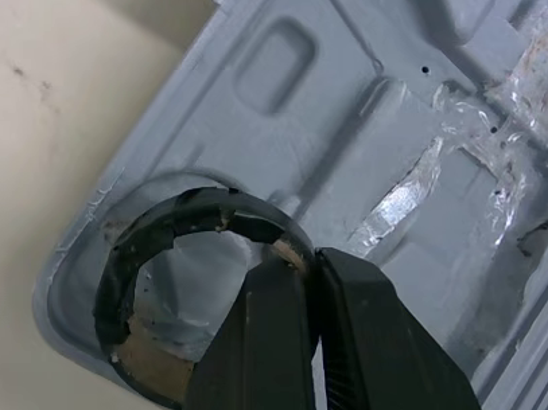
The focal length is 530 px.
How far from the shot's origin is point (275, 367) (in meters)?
0.07

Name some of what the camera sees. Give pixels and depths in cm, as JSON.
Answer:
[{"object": "open grey moulded-plastic tool case", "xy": [376, 100], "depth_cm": 14.4}]

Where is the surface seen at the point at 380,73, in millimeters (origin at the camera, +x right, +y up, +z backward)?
(28, 35, -144)

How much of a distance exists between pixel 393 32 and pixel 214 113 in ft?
0.18

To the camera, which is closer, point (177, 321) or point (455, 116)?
point (177, 321)

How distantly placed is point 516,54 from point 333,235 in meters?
0.08

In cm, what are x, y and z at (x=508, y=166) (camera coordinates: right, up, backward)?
(7.1, 1.2, -16.3)

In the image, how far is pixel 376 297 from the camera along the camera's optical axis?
78 millimetres

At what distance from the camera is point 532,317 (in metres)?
0.16

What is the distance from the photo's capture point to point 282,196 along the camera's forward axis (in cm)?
14.0

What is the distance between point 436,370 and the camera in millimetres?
67

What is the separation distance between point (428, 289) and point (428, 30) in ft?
0.24

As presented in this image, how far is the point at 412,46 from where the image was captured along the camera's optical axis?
0.15 m

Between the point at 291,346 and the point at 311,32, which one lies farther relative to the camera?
the point at 311,32

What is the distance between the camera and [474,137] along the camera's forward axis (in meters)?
0.16

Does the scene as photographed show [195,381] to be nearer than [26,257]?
Yes

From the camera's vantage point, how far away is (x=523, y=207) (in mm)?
167
